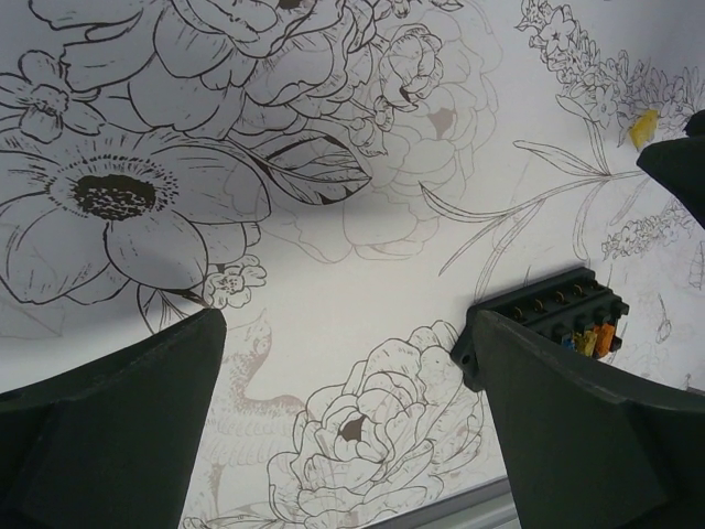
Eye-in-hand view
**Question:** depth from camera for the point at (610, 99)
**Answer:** 0.227 m.

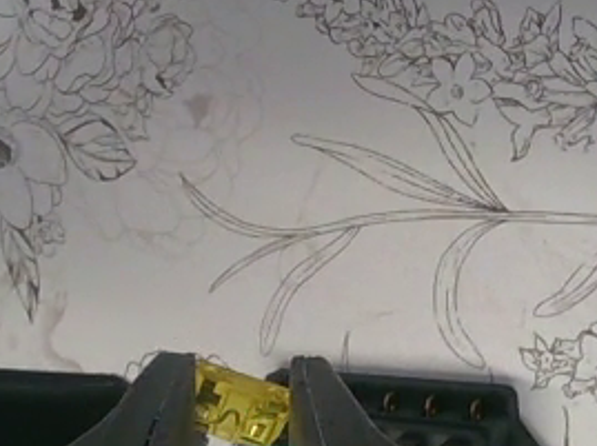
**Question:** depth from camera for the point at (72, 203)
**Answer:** 0.387 m.

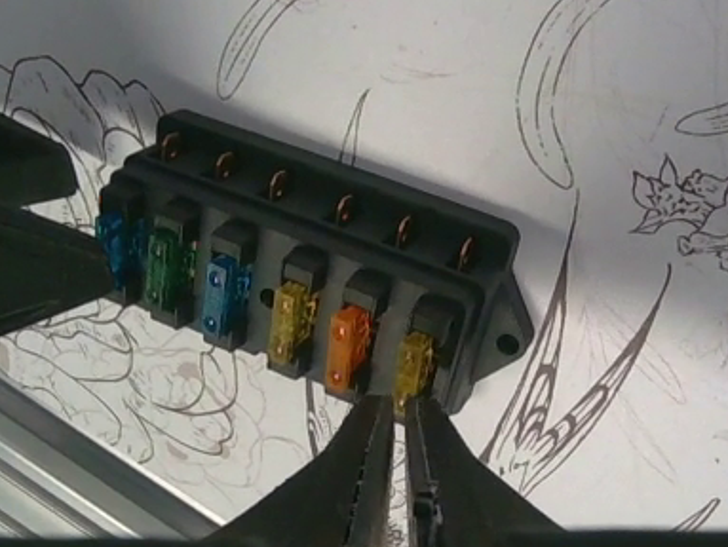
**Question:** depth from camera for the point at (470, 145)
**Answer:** 0.168 m.

